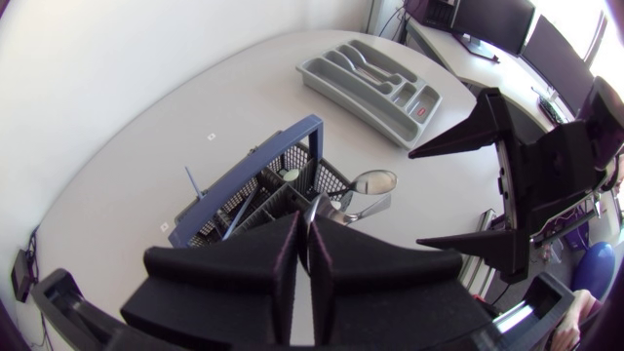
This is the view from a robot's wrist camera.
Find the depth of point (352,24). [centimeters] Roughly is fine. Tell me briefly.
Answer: Point (352,24) is at a depth of 110 centimeters.
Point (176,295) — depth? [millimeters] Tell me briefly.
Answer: From the lens, point (176,295) is about 33 millimeters away.
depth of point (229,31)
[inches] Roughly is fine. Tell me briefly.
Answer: From where the picture was taken, point (229,31) is about 24 inches away.
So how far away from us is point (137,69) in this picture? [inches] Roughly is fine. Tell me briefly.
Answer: The estimated depth of point (137,69) from the camera is 18 inches.
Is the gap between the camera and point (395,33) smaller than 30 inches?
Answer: No.
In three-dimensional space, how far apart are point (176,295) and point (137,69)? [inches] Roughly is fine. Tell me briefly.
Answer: Measured point to point, point (176,295) and point (137,69) are 26 inches apart.
